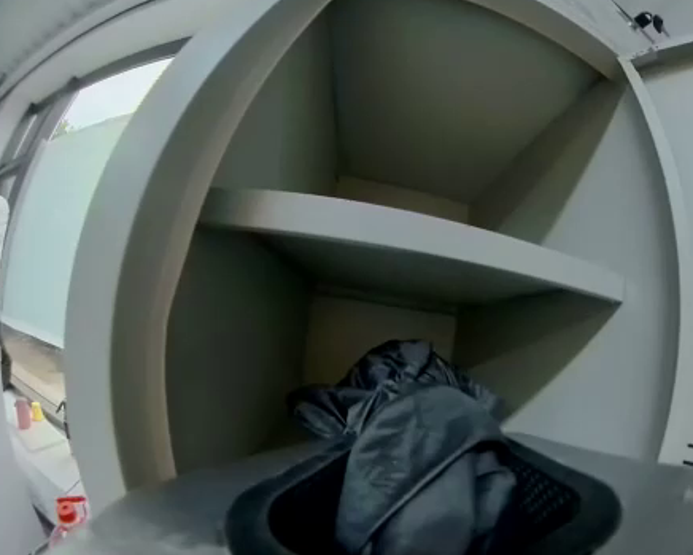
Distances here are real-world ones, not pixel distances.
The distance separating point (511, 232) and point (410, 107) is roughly 22.5 centimetres.
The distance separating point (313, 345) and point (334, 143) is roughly 35.9 centimetres.
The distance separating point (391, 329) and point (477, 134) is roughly 36.7 centimetres.
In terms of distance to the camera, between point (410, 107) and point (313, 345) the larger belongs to point (313, 345).
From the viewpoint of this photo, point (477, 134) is 28.7 centimetres away.
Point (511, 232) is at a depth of 29.1 centimetres.
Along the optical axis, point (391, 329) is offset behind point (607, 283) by 34.9 centimetres.
